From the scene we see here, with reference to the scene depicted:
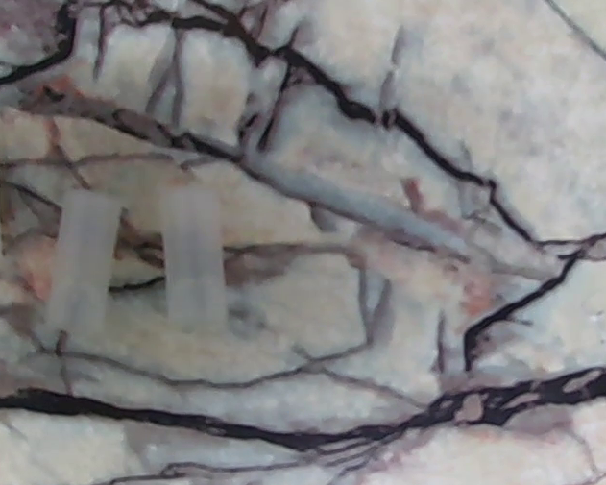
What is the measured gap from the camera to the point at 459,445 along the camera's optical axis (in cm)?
18.4

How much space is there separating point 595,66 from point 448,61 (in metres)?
0.06

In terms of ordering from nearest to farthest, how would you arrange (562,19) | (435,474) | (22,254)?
(22,254), (435,474), (562,19)

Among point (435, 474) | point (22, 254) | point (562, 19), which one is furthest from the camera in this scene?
point (562, 19)

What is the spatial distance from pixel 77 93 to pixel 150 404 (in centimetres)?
8.7

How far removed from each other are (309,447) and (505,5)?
158 millimetres

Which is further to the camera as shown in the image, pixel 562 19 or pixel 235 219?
pixel 562 19

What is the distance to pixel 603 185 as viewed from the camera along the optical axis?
0.672 feet

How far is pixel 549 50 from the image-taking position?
205mm

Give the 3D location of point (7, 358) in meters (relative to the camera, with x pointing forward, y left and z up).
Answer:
(0.157, 0.080, -0.031)

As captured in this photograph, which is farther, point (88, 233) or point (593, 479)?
point (593, 479)

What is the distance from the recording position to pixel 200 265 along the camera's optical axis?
172 millimetres

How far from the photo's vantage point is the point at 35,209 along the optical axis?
163mm

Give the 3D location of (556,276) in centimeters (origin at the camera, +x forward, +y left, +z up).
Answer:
(19.7, -8.2, -1.1)

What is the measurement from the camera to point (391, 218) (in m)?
0.18

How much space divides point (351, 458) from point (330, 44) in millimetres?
121

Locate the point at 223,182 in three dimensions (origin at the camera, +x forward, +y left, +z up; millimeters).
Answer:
(175, 22, 16)

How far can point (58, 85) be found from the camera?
0.17 m

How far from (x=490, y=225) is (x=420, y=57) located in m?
0.06

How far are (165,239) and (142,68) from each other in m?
0.05

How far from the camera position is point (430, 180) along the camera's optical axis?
7.46 inches

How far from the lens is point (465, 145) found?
0.19m

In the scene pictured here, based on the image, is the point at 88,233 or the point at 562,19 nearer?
the point at 88,233
